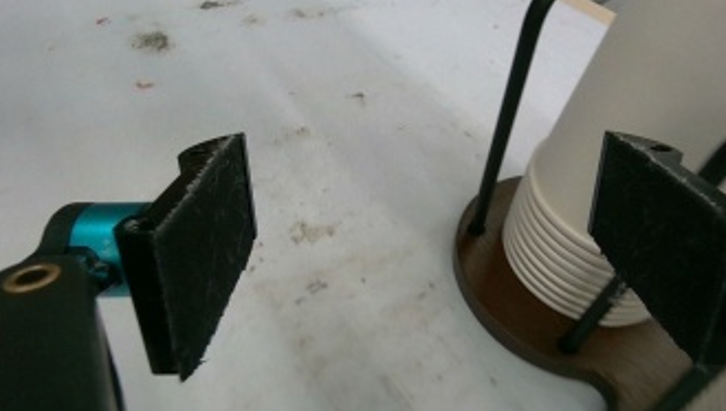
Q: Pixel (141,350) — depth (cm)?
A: 19.2 cm
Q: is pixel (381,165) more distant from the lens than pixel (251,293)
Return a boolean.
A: True
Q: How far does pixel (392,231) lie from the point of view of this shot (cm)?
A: 23.6 cm
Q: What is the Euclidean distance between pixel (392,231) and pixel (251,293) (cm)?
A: 7.2 cm
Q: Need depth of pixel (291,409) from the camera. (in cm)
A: 17.8 cm
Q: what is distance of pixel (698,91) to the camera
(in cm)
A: 12.4 cm
